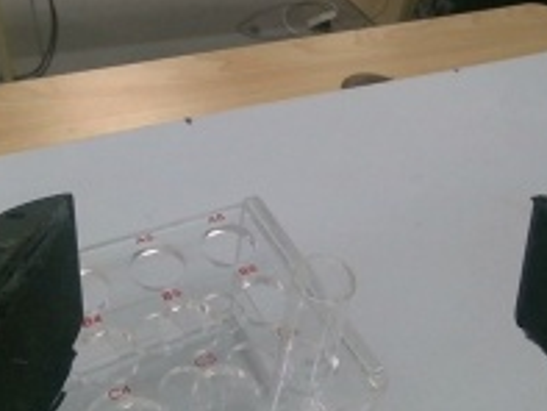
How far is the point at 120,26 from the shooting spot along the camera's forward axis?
183.1cm

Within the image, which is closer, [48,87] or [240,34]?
[48,87]

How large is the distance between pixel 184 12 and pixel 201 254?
187.8cm

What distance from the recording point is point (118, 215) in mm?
293

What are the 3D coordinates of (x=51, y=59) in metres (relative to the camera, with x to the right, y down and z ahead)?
(-0.610, -0.399, 1.628)

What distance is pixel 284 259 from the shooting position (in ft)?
0.623

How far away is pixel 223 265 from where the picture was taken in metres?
0.185

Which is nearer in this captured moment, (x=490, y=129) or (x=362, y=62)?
(x=490, y=129)

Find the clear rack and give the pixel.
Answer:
[206, 404]

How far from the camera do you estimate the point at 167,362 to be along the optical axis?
16.0cm

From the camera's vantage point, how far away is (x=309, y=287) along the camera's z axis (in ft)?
0.601

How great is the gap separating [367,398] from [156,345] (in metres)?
0.058

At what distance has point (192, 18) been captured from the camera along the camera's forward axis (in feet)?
6.264

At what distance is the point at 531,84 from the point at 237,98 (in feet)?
0.672

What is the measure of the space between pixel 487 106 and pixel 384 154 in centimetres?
9.6

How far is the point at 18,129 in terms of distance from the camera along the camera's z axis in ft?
1.196

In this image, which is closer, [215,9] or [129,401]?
[129,401]

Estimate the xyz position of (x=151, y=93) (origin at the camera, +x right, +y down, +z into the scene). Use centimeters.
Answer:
(-8.4, -7.6, 40.9)
